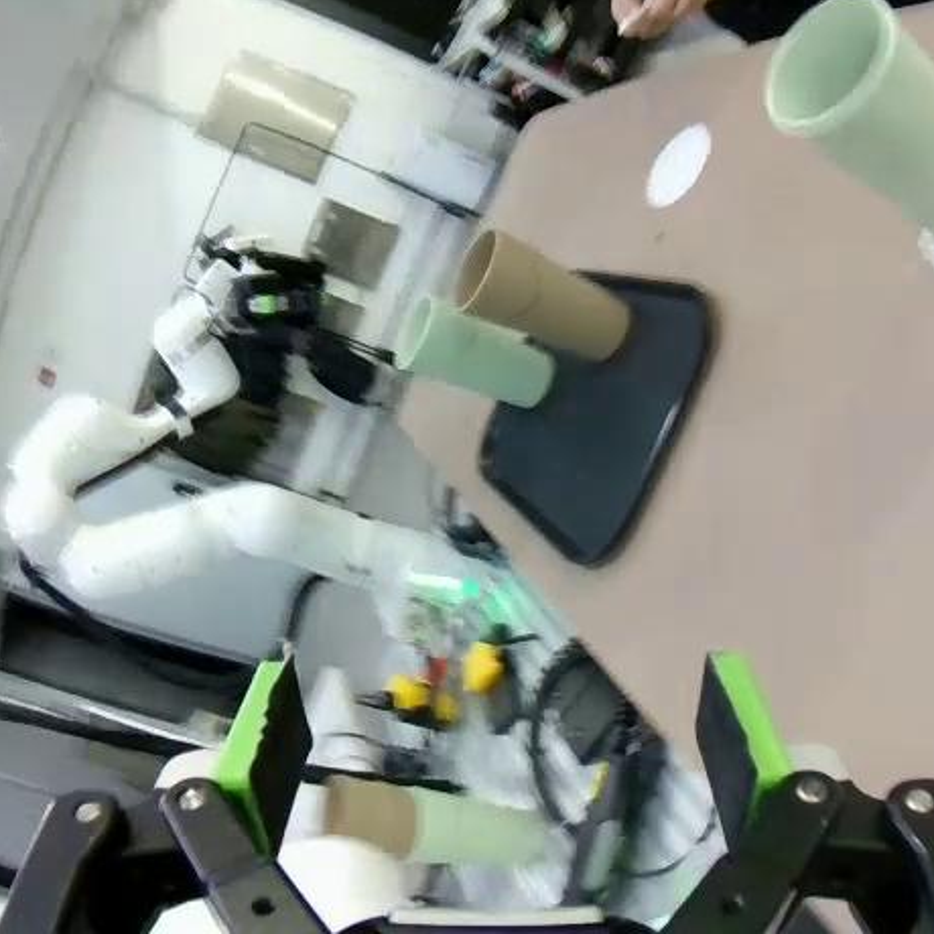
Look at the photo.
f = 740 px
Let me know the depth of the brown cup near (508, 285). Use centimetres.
Approximately 63.0 cm.
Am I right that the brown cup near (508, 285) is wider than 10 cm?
nope
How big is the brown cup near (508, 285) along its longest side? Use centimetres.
Somewhere around 17.3 cm.
